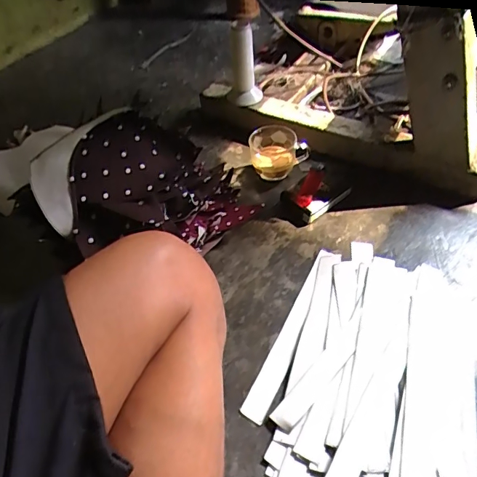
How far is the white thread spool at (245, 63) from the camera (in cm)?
73.6
